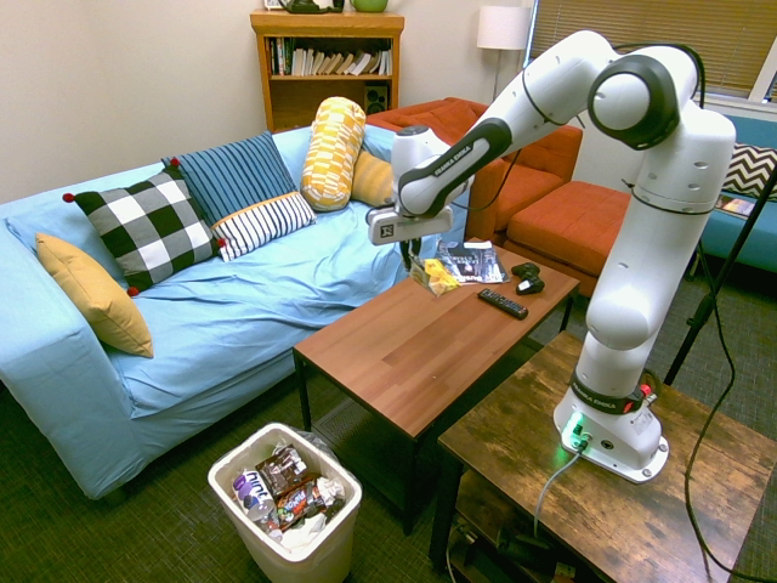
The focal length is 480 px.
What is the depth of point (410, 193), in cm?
89.7
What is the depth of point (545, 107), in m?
0.73
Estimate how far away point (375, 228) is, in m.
1.07
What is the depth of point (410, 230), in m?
1.11
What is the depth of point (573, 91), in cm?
70.8
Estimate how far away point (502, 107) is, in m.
0.78
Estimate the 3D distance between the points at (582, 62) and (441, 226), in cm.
50.3
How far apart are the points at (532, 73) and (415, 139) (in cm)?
27.9
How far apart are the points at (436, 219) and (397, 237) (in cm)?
10.0
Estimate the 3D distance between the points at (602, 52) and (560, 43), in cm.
6.1
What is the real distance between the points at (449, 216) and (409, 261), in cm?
14.7
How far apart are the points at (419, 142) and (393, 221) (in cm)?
19.1
